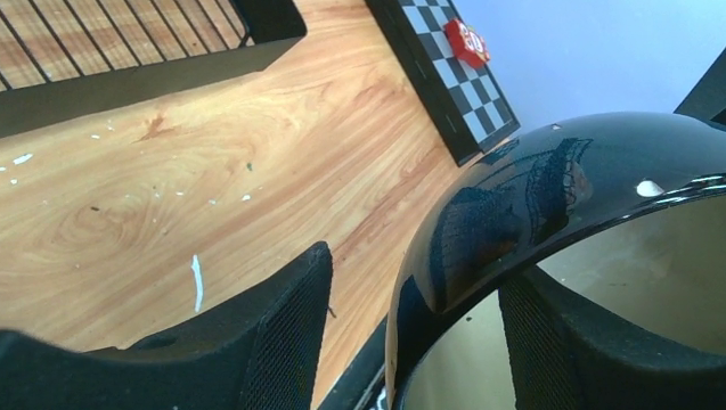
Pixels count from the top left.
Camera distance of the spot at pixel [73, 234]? It's about 263 millimeters away.
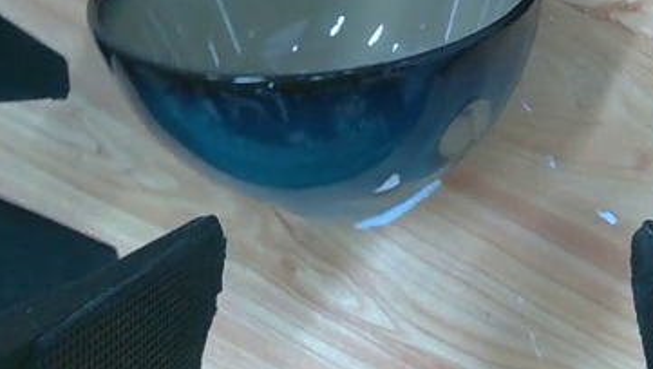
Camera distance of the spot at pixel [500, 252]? It's about 262 millimeters away.
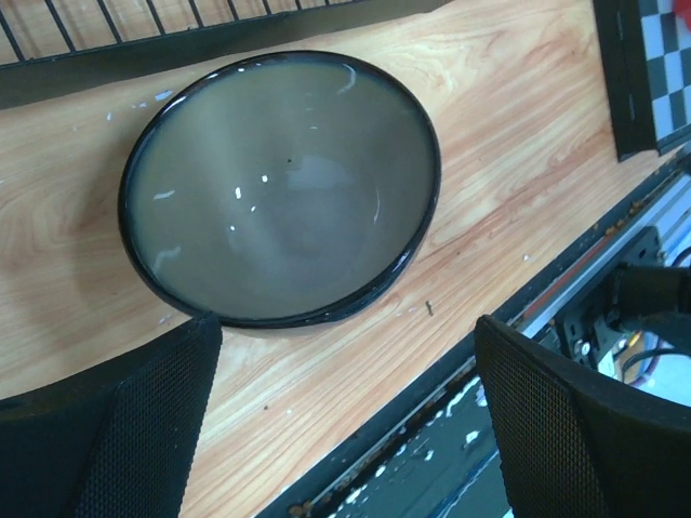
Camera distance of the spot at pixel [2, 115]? It's about 182 millimeters away.
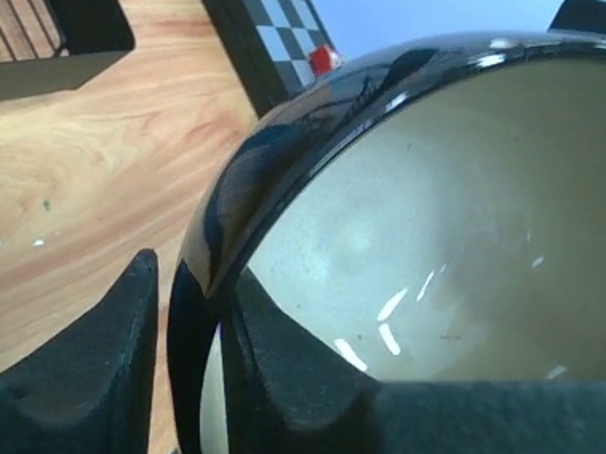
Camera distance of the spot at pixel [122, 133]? It's about 453 millimeters away.
